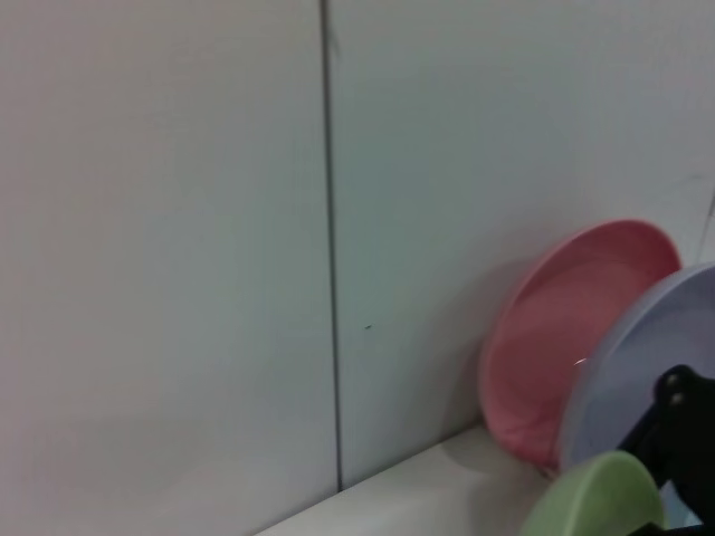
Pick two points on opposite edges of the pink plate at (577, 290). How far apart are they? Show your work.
Actual span ≈ 17.7 cm
Edge pixels: (497, 440), (633, 220)
Span in pixels = sqrt((633 - 497)^2 + (440 - 220)^2) = 259 px
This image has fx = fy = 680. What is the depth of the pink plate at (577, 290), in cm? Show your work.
Distance = focal length * actual span / span in pixels = 680 * 17.7 / 259 = 46.5 cm
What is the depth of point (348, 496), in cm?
51.0
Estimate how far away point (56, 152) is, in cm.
31.0
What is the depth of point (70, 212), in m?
0.32
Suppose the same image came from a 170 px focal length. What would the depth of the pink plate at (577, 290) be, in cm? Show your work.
Distance = focal length * actual span / span in pixels = 170 * 17.7 / 259 = 11.6 cm
